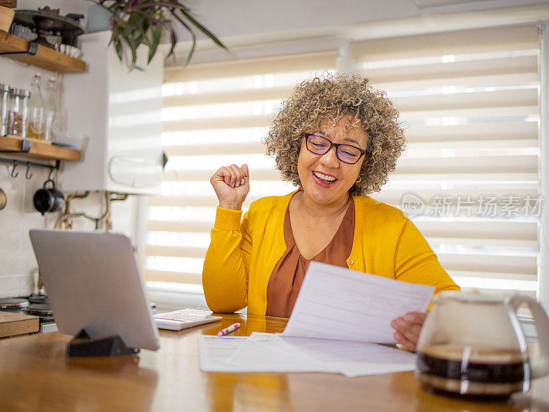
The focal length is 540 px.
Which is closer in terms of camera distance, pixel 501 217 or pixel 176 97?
pixel 501 217

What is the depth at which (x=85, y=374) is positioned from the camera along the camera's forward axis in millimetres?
830

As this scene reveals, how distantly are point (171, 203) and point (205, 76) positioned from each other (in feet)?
2.43

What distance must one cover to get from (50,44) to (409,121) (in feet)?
5.62

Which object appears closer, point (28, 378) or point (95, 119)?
point (28, 378)

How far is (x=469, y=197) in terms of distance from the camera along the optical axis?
2.42m

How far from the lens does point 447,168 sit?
8.08 ft

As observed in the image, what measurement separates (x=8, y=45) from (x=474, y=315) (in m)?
2.17

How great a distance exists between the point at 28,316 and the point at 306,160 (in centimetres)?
93

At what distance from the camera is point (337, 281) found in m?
0.97

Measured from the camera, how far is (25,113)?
91.4 inches

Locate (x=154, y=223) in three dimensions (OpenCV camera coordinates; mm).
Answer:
(-689, 98, 3067)

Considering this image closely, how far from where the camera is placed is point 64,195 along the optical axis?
8.93 ft

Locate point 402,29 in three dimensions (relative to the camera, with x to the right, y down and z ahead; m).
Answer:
(0.60, -0.83, 2.53)

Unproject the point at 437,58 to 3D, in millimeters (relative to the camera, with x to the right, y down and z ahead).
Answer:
(761, -689, 2517)

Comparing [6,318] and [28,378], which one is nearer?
[28,378]

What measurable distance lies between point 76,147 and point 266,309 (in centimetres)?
143

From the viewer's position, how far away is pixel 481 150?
2435 mm

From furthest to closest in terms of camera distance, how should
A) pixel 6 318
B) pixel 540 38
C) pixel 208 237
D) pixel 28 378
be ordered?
pixel 208 237, pixel 540 38, pixel 6 318, pixel 28 378

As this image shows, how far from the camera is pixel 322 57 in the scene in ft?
8.99

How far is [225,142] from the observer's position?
292 centimetres

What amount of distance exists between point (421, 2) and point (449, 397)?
192 centimetres

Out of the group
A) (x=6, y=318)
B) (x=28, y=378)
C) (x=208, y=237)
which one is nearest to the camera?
(x=28, y=378)
